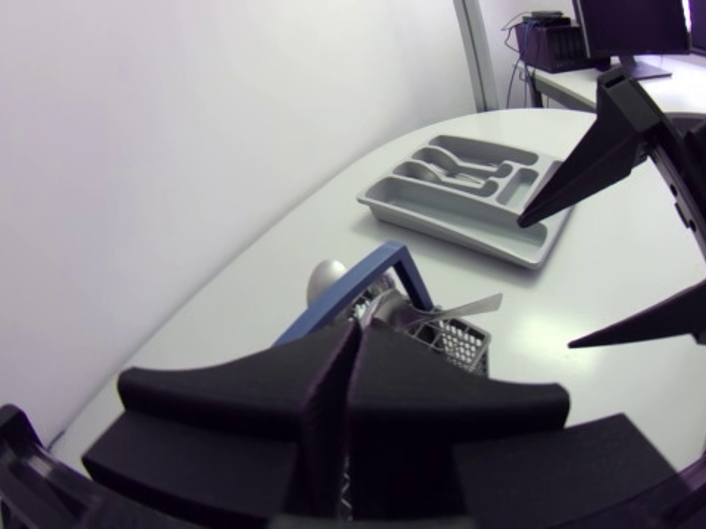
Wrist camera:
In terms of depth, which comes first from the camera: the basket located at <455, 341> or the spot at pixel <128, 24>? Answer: the basket located at <455, 341>
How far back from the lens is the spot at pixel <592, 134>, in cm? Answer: 11.5 cm
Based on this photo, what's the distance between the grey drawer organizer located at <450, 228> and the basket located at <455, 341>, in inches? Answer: 9.6 in
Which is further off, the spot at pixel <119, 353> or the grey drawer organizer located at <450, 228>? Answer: the spot at pixel <119, 353>
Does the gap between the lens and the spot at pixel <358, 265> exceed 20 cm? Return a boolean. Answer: true
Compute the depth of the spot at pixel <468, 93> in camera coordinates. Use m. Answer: 1.192 m
